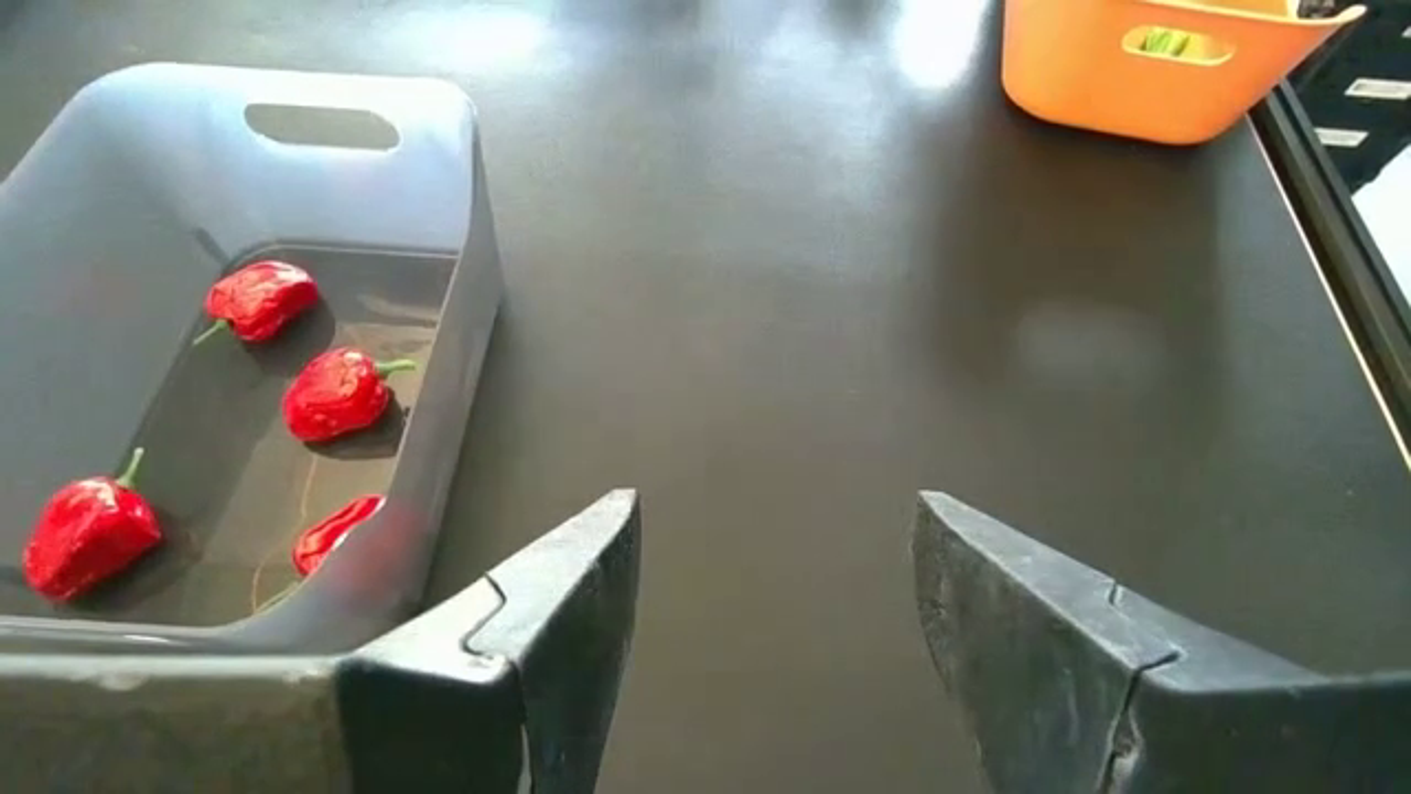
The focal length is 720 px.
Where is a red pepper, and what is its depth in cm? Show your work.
Pixel: (95, 530)
Endpoints: (69, 484), (114, 572)
Size in the image = sqrt((114 - 69)^2 + (572 - 484)^2) = 99 px
Actual size ≈ 3.1 cm
Distance from the camera = focal length * actual size / size in the image = 720 * 3.1 / 99 = 22.5 cm
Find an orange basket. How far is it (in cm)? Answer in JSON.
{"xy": [1085, 80], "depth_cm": 35.4}
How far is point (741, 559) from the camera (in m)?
0.256
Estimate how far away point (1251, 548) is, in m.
0.266
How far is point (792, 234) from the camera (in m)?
0.336
